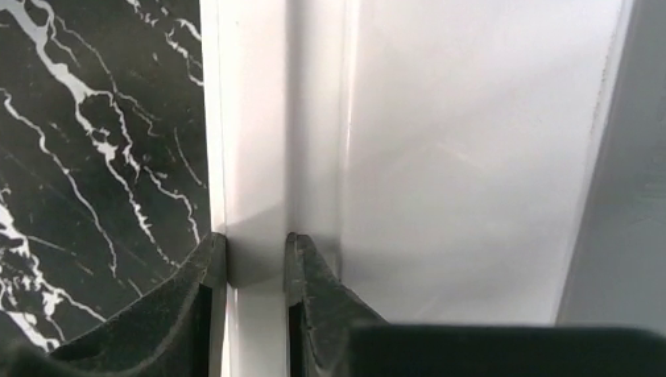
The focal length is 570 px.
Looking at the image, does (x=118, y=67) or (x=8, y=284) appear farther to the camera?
(x=8, y=284)

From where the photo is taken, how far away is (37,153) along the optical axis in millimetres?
264

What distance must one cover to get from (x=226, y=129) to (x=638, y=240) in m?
0.112

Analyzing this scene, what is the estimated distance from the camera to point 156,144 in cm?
24.3

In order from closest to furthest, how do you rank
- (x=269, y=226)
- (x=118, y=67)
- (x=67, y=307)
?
(x=269, y=226), (x=118, y=67), (x=67, y=307)

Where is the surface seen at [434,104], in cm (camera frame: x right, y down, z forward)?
(2.3, -1.9, 13.4)

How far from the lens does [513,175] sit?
0.143 meters

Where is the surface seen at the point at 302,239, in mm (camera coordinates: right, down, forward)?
(-7, 12, 137)

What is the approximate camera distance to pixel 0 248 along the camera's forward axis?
29.8 centimetres

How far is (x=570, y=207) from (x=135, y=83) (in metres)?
0.173

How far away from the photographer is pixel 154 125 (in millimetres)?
239

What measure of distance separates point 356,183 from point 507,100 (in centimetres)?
4.0

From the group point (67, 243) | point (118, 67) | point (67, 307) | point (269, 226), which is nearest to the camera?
point (269, 226)

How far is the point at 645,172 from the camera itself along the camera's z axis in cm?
14.5

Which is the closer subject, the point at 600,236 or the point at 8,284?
the point at 600,236

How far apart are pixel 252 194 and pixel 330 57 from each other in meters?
0.039

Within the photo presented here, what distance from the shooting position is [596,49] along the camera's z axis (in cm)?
12.9

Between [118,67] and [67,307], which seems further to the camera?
[67,307]

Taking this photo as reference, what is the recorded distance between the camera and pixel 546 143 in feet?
0.455

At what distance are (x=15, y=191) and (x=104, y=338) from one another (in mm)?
240

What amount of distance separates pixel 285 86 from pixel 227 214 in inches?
1.47

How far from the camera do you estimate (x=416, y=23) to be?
4.95 inches

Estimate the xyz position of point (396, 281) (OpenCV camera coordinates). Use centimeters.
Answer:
(1.7, 2.6, 16.1)
